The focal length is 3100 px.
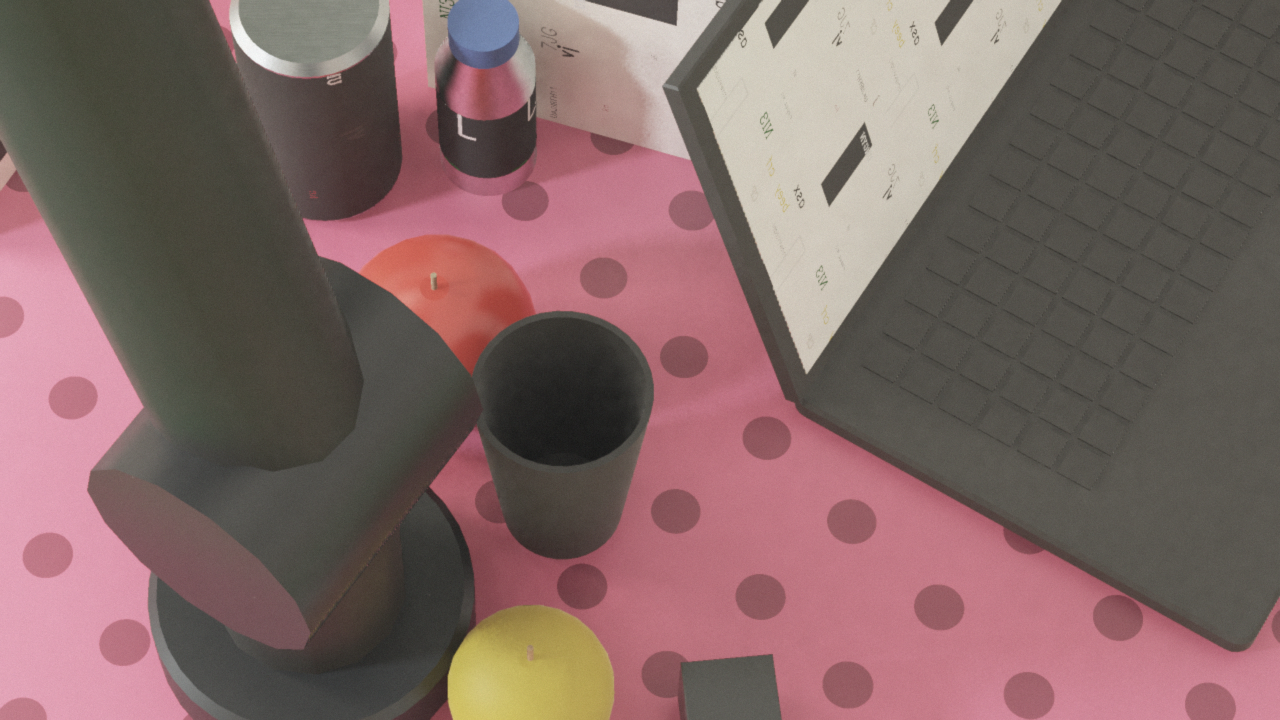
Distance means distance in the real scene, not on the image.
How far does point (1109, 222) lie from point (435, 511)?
0.33 metres

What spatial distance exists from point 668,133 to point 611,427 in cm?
16.2

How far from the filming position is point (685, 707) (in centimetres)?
122.5

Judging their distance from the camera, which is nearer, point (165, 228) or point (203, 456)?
point (165, 228)

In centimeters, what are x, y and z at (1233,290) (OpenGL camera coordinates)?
(25.8, 3.0, -134.8)

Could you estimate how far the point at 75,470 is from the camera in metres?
1.31

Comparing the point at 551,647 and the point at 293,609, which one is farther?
the point at 551,647

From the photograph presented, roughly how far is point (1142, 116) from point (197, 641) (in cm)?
48.4

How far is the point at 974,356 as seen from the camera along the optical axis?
1.33 metres

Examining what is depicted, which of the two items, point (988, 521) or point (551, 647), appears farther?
point (988, 521)

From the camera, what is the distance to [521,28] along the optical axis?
4.391 ft

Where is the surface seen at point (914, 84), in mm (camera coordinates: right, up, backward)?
(117, 117, -1319)

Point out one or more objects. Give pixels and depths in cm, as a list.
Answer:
- bottle (486, 99): 131.1 cm
- laptop (1023, 263): 135.1 cm

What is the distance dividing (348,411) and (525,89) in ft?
0.88

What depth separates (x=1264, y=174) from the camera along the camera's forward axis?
1.38 m

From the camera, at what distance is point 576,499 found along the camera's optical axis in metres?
1.23

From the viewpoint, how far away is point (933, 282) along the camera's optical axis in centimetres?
134.5

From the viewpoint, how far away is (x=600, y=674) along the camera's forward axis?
3.987ft
